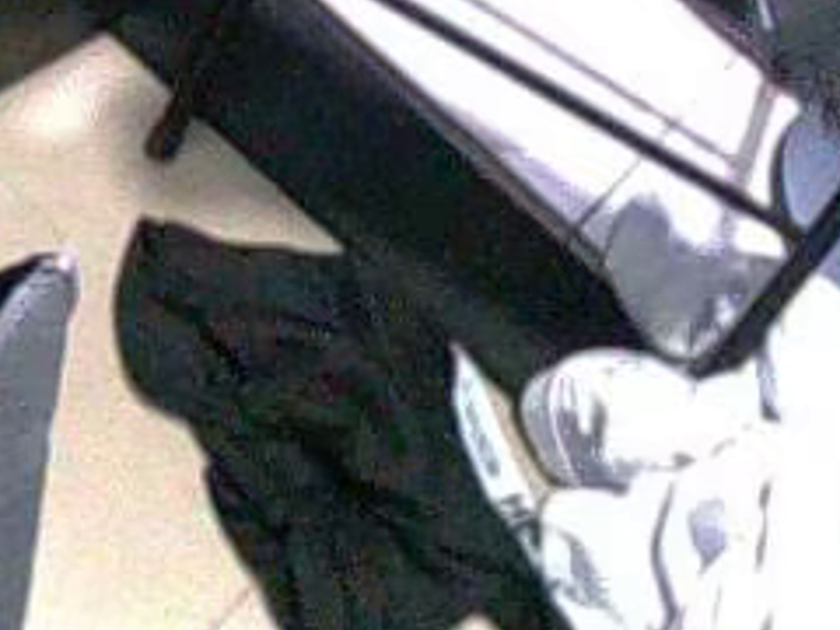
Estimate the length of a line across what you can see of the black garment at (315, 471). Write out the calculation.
True span: about 16.3 cm
Endpoints: (224, 526), (450, 392)
Span in the image = sqrt((450 - 224)^2 + (526 - 392)^2) = 263 px
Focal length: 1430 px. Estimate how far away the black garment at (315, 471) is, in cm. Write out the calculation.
Distance = focal length * true span / span in the image = 1430 * 16.3 / 263 = 88.6 cm
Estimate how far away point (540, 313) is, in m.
0.95
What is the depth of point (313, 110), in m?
0.99
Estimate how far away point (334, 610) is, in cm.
79.7
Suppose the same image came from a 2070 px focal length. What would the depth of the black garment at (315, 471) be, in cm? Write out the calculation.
Distance = focal length * true span / span in the image = 2070 * 16.3 / 263 = 128.3 cm
